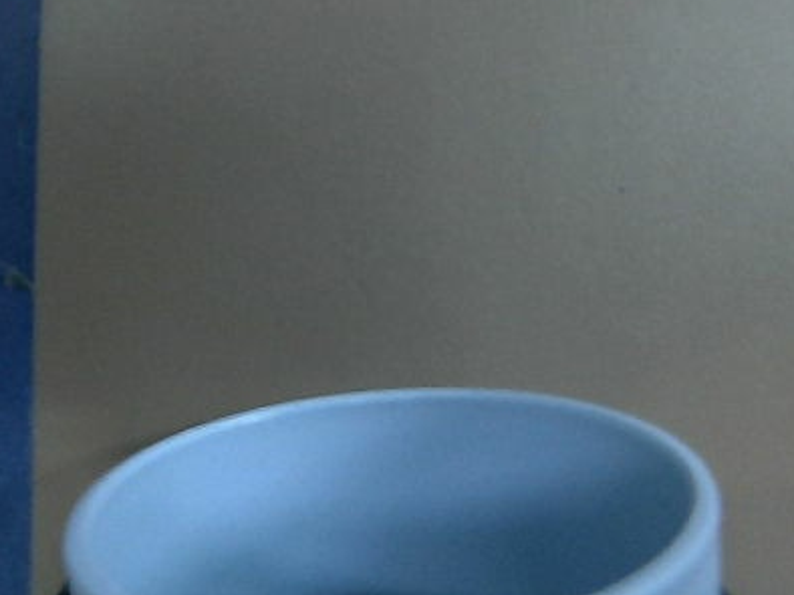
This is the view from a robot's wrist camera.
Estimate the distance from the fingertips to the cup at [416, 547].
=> 0.8 centimeters
